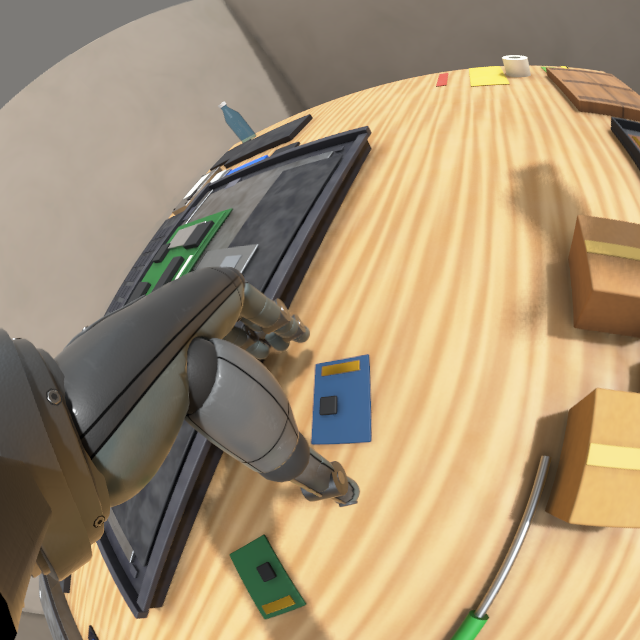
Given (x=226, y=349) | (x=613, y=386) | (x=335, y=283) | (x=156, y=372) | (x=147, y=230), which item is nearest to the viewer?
(x=156, y=372)

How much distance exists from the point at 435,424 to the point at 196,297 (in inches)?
7.17

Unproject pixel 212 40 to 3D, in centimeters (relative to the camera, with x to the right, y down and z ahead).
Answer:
(-60.8, -158.0, 92.4)

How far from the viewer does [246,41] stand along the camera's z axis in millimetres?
1086

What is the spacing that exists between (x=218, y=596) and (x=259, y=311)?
29.9 centimetres

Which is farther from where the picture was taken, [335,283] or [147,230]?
[147,230]

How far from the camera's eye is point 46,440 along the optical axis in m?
0.030

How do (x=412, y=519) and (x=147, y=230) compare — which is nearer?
(x=412, y=519)

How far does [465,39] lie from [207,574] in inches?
79.58

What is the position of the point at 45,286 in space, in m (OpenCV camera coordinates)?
(-1.010, -0.123, 0.669)

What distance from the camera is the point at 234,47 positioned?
1.044 m

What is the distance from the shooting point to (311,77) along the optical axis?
4.416 ft

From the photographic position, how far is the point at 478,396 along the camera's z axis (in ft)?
0.591

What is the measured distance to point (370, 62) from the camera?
113.2cm

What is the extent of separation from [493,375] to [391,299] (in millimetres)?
121

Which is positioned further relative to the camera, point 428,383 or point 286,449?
point 428,383

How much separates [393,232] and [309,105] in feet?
6.217

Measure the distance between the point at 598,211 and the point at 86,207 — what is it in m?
1.372

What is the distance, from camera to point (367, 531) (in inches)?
6.54

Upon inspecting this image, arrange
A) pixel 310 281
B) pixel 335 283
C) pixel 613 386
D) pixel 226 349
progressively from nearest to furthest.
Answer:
pixel 226 349 < pixel 613 386 < pixel 335 283 < pixel 310 281

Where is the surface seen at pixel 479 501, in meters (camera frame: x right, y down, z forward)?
(0.109, 0.124, 0.141)

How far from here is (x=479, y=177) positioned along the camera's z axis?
0.933 ft

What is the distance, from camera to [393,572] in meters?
0.139
